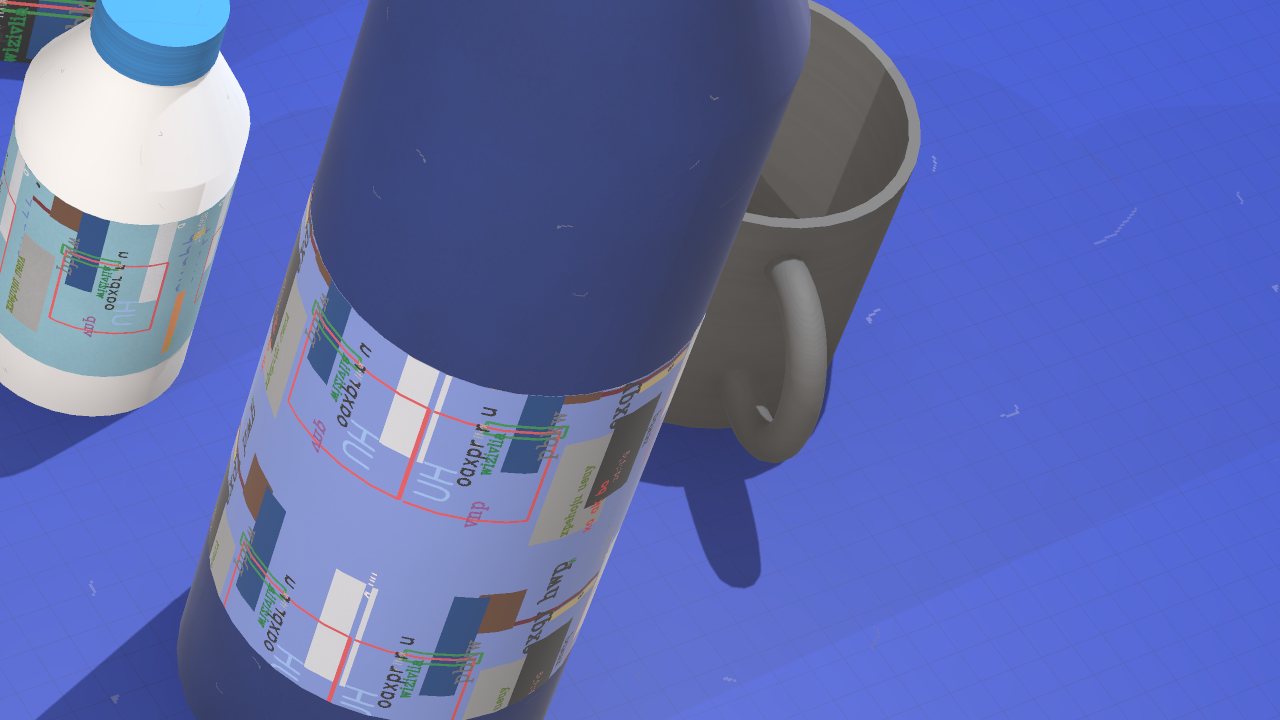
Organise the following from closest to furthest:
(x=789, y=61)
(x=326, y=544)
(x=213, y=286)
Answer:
(x=789, y=61) → (x=326, y=544) → (x=213, y=286)

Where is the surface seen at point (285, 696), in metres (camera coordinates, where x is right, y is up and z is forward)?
(-0.080, -0.076, 1.156)

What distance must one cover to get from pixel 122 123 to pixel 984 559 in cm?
25.3

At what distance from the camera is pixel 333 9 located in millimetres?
1350

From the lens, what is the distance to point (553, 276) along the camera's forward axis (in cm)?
104.1

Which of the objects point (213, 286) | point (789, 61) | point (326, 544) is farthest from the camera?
point (213, 286)

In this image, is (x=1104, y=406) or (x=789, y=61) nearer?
(x=789, y=61)

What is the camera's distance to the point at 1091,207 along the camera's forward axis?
137.3cm

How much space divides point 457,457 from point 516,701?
98mm

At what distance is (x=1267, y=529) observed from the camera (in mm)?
1313

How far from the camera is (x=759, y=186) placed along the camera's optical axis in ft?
4.360

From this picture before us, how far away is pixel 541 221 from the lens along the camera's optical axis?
1029mm

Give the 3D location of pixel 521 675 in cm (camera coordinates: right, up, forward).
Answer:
(-2.7, -7.1, 115.4)

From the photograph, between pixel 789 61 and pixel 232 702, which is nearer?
pixel 789 61

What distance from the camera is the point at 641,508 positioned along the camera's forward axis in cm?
126.4

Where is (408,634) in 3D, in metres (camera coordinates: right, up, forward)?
(-0.051, -0.060, 1.128)

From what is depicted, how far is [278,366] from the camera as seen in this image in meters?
1.110

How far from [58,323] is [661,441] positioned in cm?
15.9

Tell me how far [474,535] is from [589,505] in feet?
0.087

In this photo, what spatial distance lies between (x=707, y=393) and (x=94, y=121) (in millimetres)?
185

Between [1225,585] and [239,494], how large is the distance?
0.930 feet

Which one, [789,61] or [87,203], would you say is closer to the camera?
[789,61]

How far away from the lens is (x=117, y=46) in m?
1.165
